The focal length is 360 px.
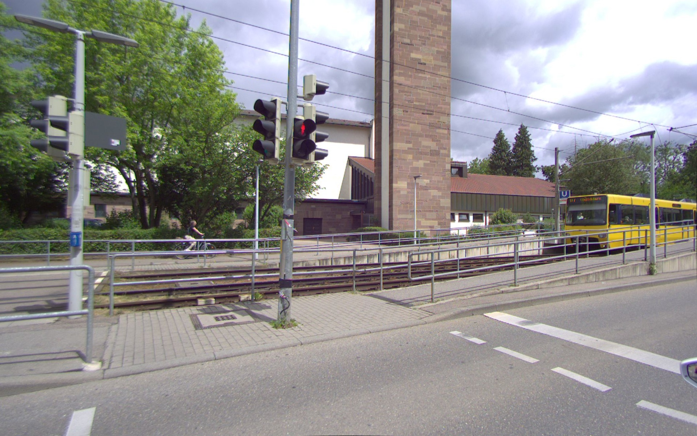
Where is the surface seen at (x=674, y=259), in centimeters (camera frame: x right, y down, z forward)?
(1058, 122, 1170)

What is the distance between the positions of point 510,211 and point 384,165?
11.6 metres

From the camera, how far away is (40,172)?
16.7m

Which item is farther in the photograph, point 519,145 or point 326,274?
point 519,145

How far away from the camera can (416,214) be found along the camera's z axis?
27994mm

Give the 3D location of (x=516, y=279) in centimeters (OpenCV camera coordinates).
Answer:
(367, 126, 793)

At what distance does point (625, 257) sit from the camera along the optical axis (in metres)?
10.7

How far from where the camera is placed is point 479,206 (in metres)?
33.6

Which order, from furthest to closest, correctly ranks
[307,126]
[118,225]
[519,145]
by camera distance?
[519,145]
[118,225]
[307,126]

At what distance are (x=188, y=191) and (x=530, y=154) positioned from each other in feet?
173

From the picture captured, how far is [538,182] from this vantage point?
4243 cm

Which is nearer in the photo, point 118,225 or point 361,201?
point 118,225

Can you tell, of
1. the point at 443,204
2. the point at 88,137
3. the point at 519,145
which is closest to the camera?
the point at 88,137

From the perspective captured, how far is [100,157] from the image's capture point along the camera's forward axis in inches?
576

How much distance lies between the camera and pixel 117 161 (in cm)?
1666

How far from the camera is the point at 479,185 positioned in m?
36.0

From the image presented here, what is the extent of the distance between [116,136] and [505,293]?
728 cm

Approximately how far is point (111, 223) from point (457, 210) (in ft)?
88.2

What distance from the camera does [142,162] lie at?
18081mm

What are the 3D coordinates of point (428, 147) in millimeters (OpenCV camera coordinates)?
(6113, -5599, 28415)

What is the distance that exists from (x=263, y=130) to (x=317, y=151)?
805 mm

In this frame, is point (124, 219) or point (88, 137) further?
point (124, 219)

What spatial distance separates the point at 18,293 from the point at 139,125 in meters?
10.9
